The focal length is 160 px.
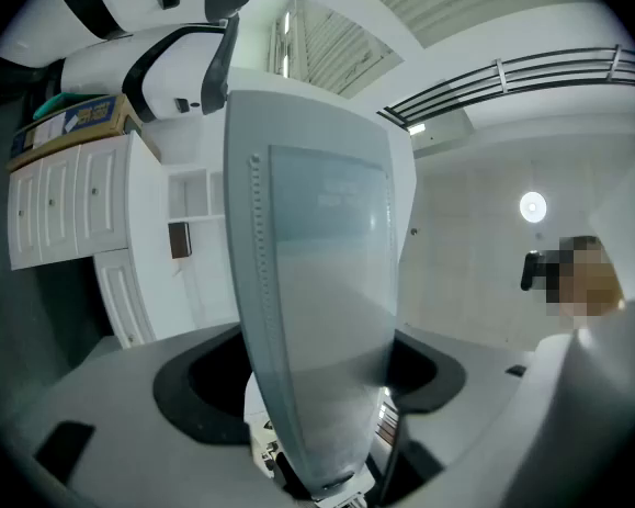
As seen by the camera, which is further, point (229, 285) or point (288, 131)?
point (229, 285)

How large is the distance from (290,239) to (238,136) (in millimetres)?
41

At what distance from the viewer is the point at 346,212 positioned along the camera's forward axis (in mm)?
66

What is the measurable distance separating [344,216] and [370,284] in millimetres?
34

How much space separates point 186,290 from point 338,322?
1.24 metres

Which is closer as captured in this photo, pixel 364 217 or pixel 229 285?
pixel 364 217

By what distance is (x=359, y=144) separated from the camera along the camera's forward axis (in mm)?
66

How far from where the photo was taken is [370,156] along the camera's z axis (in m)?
0.07

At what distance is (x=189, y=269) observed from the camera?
91.6 centimetres

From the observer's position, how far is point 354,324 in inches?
2.93

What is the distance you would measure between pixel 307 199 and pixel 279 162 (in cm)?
1.7

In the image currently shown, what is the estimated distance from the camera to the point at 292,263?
2.35 inches

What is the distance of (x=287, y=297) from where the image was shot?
6.1 centimetres

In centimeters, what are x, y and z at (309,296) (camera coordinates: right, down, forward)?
(-0.3, 1.7, 6.4)

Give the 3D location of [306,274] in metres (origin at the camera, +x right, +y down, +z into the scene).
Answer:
(-0.004, 0.008, 0.062)

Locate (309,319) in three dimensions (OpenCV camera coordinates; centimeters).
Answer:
(-0.3, 2.7, 6.5)

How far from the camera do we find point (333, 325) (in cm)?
7.0

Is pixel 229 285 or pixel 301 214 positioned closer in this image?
pixel 301 214

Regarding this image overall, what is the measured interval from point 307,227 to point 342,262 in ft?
0.07

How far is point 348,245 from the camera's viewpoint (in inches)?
2.69

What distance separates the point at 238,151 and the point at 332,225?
0.143 ft
